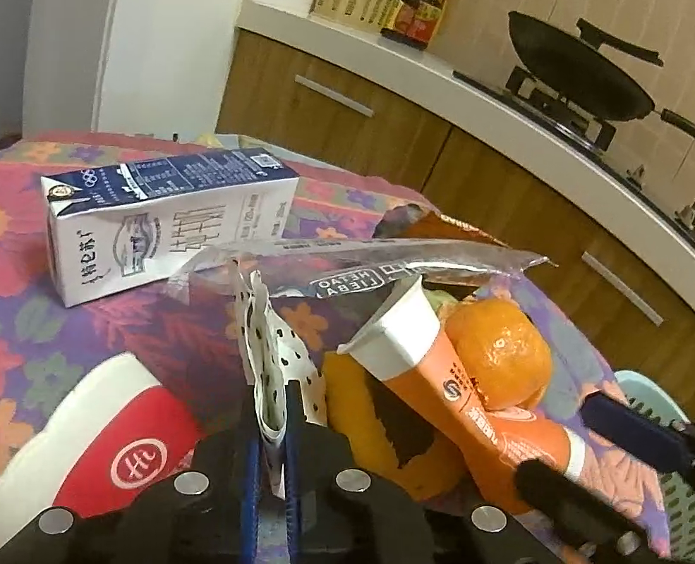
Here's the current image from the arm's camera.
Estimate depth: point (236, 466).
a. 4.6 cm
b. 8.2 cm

b. 8.2 cm

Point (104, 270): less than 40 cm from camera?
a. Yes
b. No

a. Yes

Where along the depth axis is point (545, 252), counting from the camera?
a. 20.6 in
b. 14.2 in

a. 20.6 in

